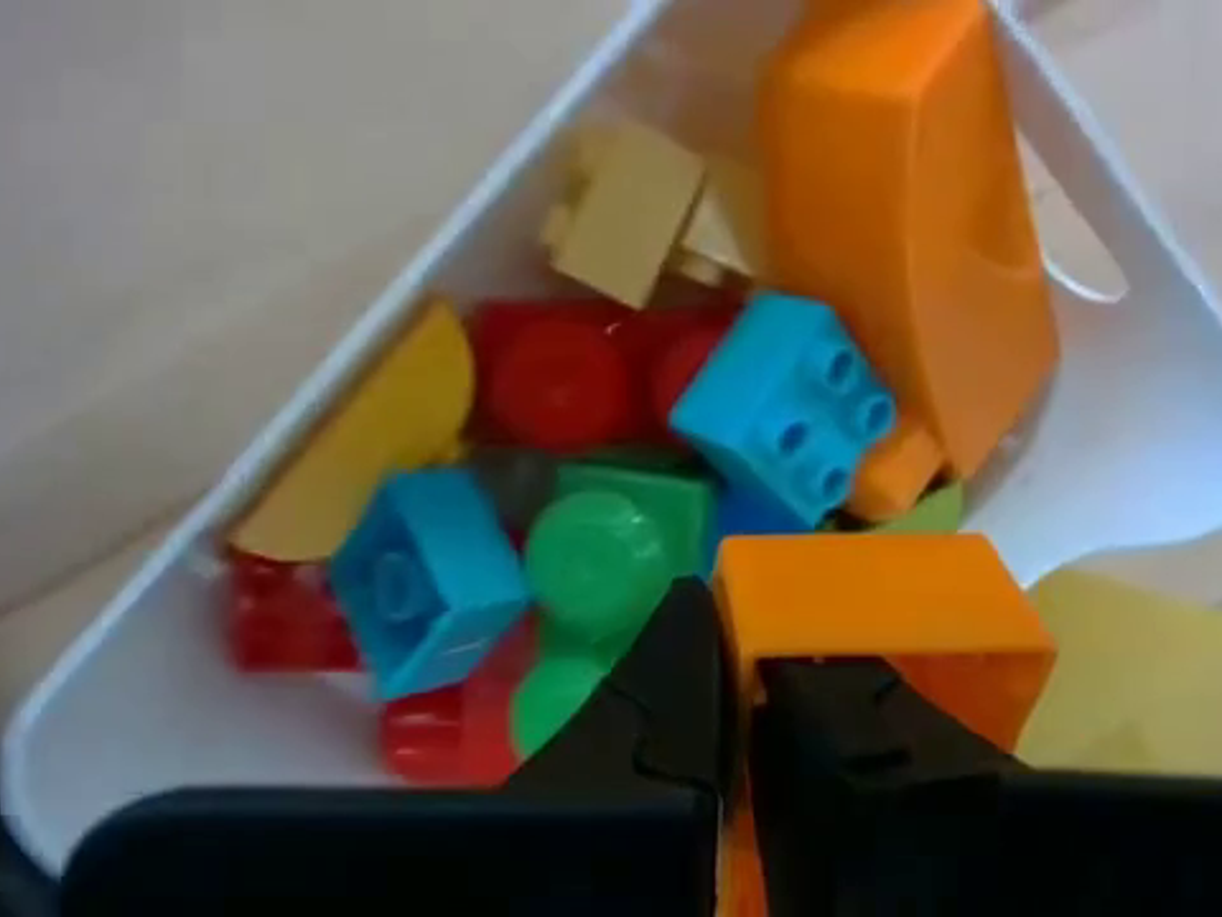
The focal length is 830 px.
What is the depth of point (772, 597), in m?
0.09
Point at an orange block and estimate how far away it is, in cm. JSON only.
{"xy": [899, 220], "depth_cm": 13.0}
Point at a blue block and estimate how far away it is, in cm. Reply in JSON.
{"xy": [431, 587], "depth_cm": 15.2}
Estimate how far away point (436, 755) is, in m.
0.19
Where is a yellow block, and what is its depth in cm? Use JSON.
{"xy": [390, 429], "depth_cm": 16.4}
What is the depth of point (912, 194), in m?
0.13
